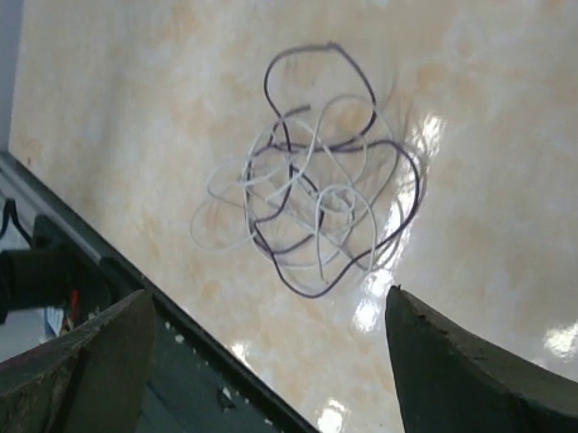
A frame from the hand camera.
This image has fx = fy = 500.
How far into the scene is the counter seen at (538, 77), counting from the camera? That's 0.21 metres.
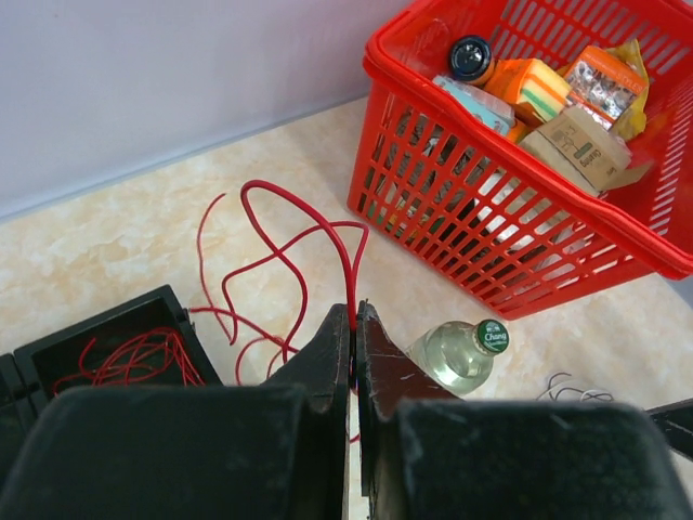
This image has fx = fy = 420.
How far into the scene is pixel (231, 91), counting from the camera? That's 0.51 metres.
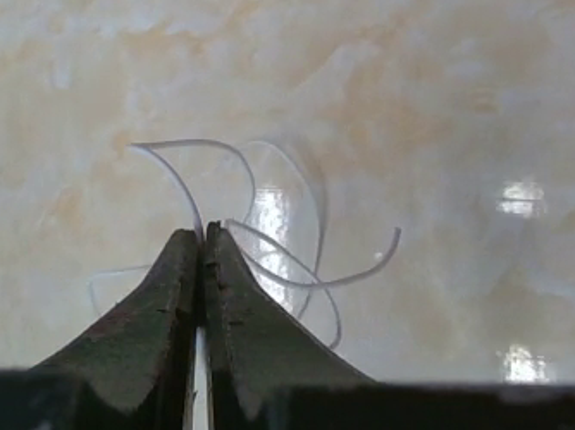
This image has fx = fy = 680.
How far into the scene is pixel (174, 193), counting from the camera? That's 0.30 metres.
